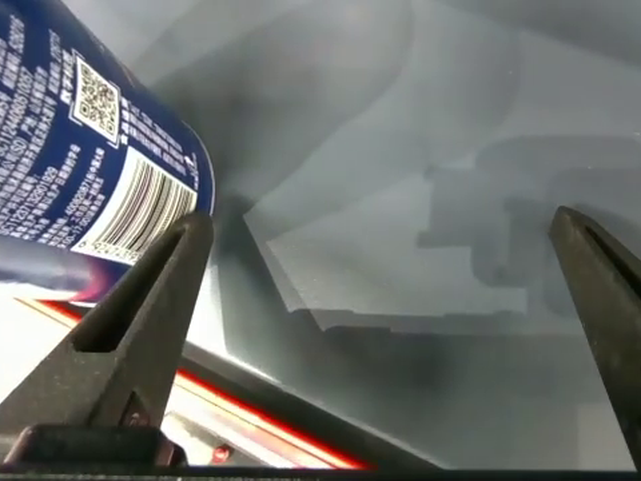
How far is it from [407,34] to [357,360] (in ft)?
0.37

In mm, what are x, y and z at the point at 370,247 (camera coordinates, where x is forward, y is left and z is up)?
(140, -16, -2)

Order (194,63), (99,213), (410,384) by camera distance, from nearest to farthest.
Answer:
(99,213) < (410,384) < (194,63)

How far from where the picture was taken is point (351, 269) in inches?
5.53

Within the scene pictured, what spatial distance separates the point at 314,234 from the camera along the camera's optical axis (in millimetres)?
144

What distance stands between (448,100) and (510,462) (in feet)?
0.38

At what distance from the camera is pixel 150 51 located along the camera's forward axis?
171 millimetres

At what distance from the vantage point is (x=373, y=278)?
0.14 meters

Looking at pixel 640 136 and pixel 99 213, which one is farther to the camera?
pixel 640 136

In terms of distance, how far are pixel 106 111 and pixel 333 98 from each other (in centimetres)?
7.6

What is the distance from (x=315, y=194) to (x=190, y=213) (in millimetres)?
40

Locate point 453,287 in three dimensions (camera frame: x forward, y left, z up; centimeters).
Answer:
(13.4, -4.1, -1.5)

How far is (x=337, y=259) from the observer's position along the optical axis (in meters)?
0.14

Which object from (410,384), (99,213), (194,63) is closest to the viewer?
(99,213)

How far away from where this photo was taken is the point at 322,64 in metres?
0.16

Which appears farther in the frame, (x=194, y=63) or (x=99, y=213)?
(x=194, y=63)

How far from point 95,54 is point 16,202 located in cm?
3.7

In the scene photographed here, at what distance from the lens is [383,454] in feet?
0.44

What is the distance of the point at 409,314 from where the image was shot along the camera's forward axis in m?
0.14

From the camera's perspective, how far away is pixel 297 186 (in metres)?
0.15

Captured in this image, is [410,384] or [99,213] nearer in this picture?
[99,213]

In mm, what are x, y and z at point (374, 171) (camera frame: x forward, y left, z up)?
(145, -18, 23)

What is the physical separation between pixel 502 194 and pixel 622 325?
0.193 ft
